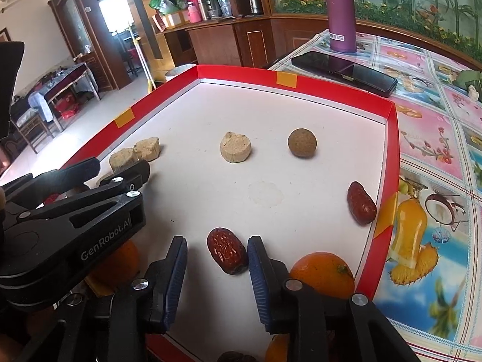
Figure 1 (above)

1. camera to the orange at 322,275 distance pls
8.2cm.
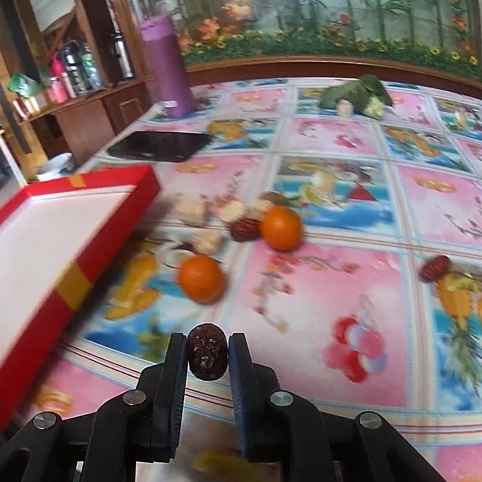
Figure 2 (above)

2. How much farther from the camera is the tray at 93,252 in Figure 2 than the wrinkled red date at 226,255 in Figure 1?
9.4cm.
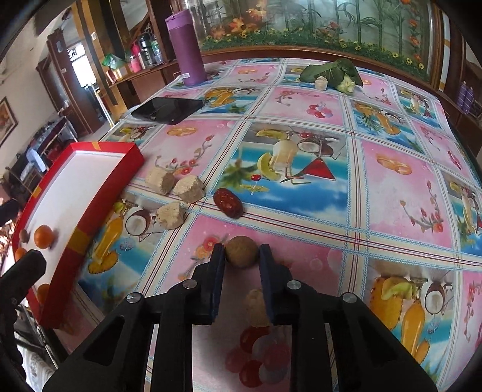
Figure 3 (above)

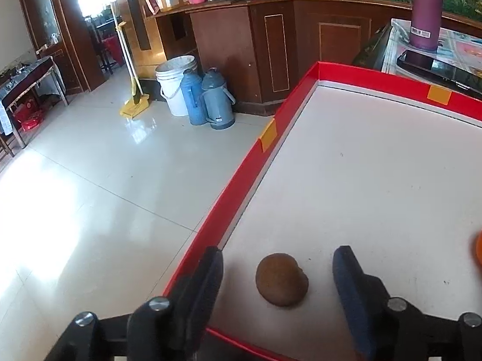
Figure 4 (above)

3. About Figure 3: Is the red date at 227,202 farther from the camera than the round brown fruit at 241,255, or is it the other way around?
The red date.
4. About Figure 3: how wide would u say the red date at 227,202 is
1.7cm.
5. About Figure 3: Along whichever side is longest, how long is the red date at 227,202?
2.9cm.
